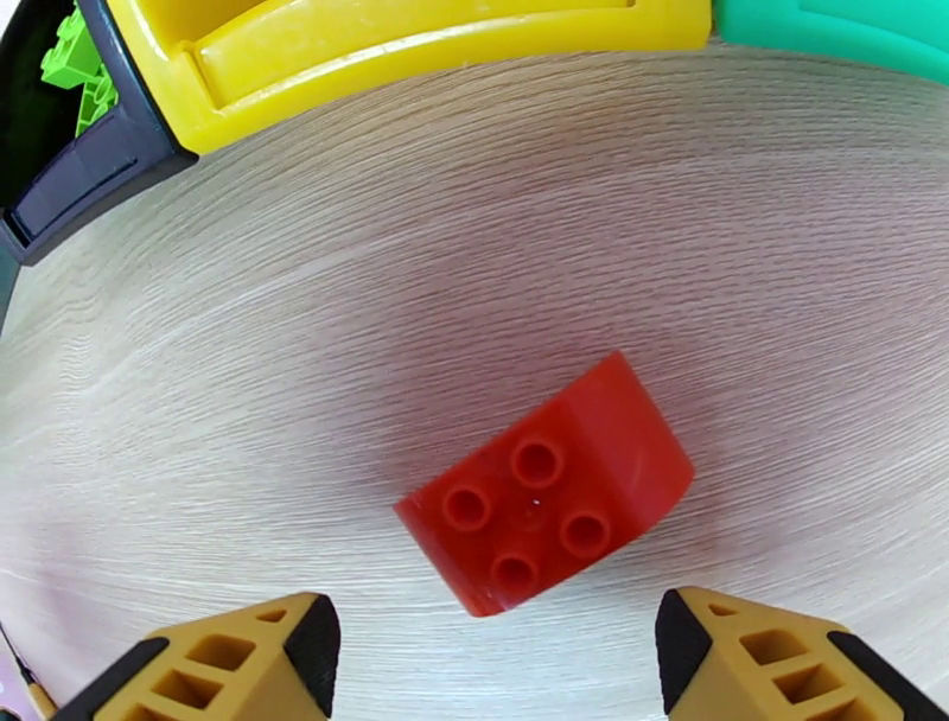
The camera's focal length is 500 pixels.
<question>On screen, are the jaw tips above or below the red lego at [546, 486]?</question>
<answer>Below</answer>
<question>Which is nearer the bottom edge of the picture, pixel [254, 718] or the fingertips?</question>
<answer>Pixel [254, 718]</answer>
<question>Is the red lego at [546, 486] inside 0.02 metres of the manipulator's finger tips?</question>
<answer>No</answer>
